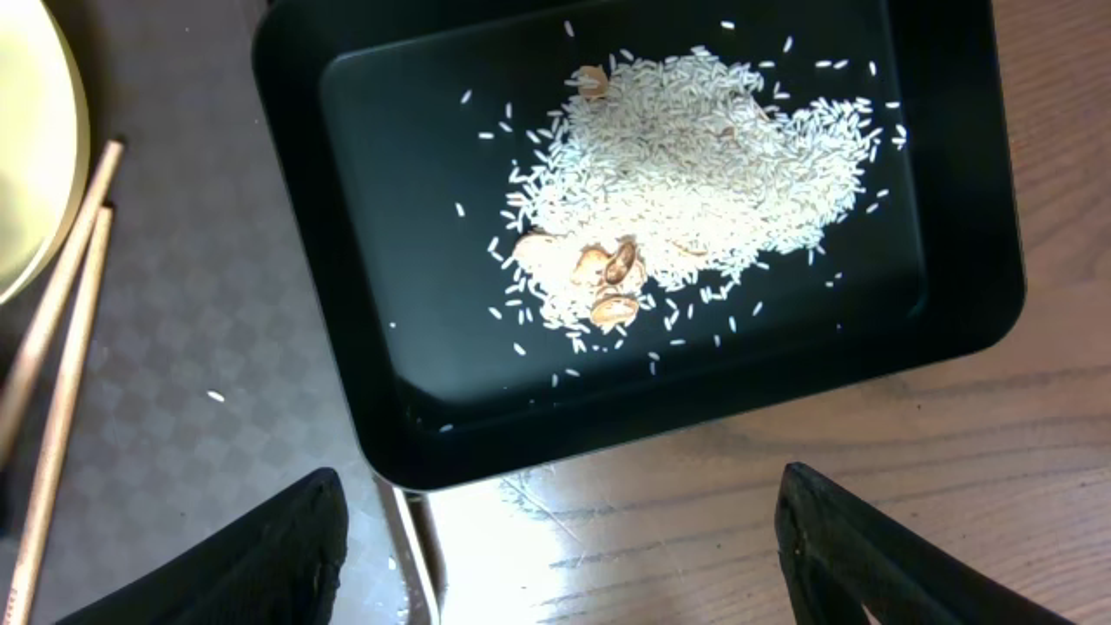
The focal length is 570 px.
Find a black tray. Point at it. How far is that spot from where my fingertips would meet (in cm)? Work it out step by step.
Where the fingertips would meet: at (549, 516), depth ≈ 9.5 cm
Black tray: at (368, 66), depth ≈ 23.3 cm
Ahead = object depth - fingertip depth = 23.3 - 9.5 = 13.8 cm
Right of the fingertips ≈ -7.5 cm
Down from the fingertips ≈ -13.6 cm
Straight-line distance = √(ahead² + right² + down²) = √(13.8² + (-7.5)² + (-13.6)²) = 20.8 cm
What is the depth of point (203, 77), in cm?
22.9
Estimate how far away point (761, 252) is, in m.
0.254
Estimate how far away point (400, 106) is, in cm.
23.6
